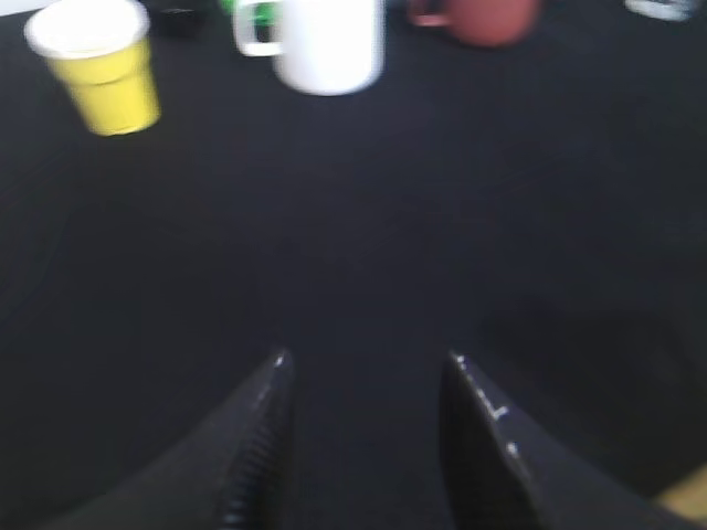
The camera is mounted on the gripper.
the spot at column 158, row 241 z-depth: 14.0 in.
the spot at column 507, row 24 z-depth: 20.0 in.
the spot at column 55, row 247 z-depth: 13.8 in.
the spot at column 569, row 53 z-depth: 20.5 in.
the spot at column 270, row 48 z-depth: 18.6 in.
